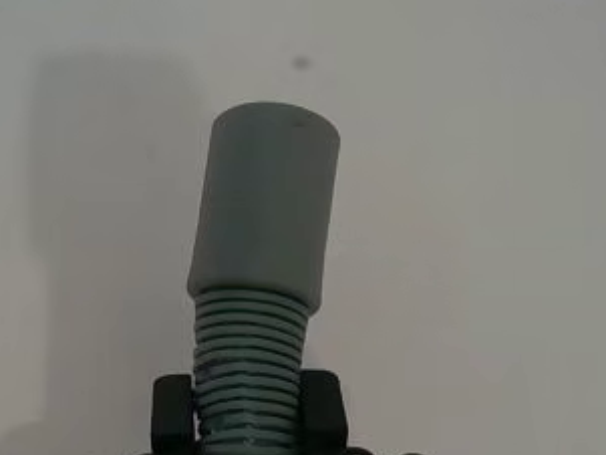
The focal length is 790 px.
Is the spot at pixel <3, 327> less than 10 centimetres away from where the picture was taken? no
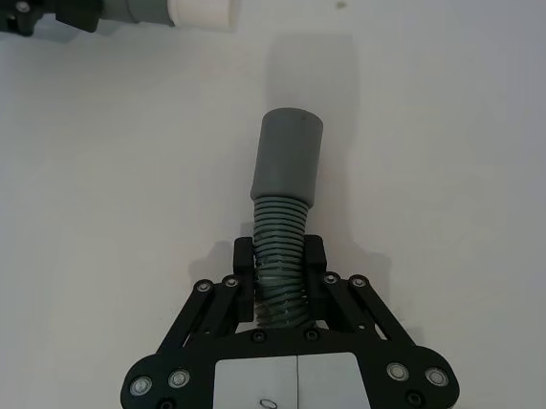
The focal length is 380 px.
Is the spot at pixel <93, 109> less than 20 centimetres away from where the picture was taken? yes
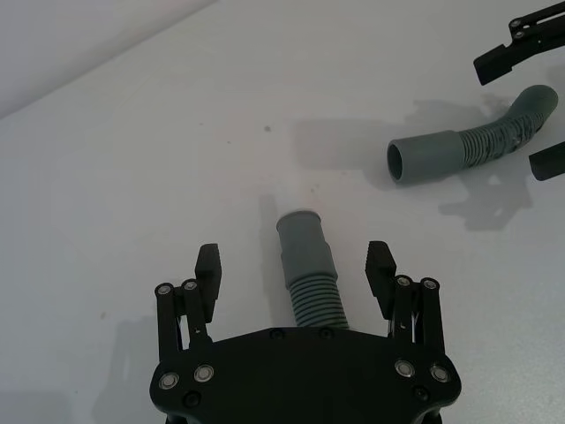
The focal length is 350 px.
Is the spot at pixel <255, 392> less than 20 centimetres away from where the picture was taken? yes
